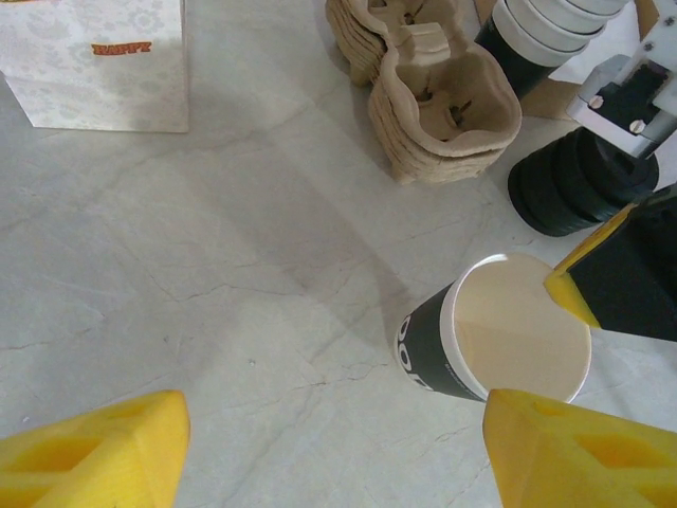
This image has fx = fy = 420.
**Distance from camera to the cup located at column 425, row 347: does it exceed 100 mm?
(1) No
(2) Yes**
2

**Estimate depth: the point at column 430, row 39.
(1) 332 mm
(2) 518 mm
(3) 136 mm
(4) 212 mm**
1

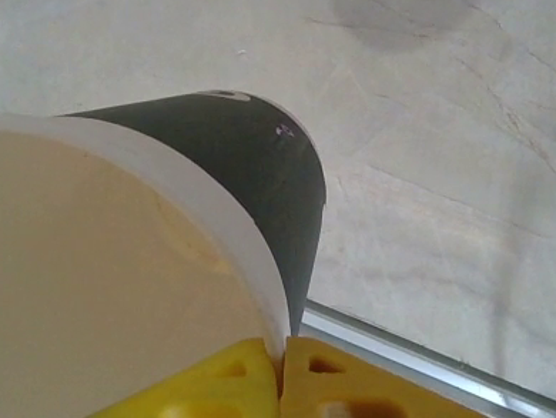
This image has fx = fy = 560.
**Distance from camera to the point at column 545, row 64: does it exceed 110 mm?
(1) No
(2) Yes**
2

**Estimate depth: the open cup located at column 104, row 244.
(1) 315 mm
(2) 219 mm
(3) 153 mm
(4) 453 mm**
3

